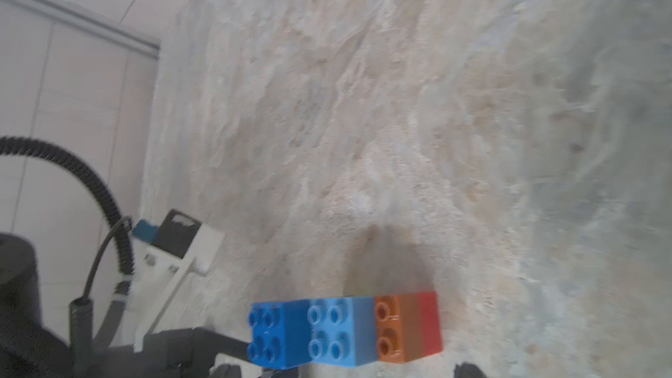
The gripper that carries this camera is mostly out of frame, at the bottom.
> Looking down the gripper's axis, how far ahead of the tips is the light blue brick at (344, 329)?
7.3 centimetres
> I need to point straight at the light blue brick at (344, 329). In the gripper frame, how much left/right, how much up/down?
left by 0.1 centimetres, down by 6.7 centimetres
